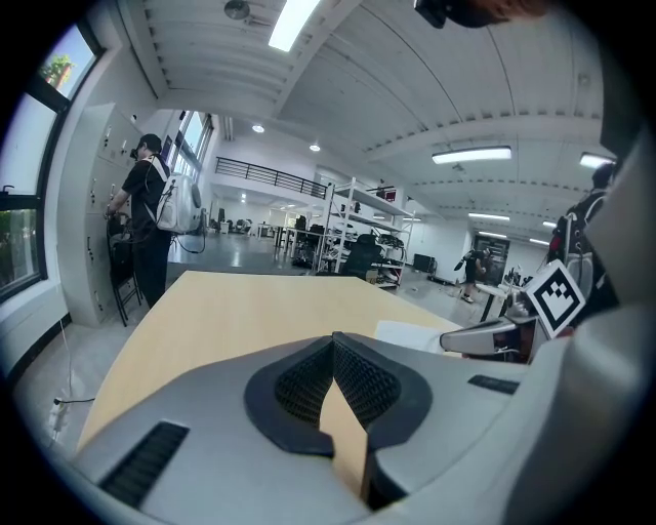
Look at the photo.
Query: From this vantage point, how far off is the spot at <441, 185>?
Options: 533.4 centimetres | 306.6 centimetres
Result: 306.6 centimetres
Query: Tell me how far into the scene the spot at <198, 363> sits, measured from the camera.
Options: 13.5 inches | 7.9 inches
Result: 7.9 inches
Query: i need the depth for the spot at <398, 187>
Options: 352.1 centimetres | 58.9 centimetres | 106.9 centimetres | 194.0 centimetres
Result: 352.1 centimetres
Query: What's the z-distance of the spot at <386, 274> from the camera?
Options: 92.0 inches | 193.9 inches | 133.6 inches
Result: 133.6 inches
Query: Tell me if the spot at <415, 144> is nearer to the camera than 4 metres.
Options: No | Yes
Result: Yes
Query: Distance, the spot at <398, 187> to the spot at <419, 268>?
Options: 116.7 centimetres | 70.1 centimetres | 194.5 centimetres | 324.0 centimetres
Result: 324.0 centimetres
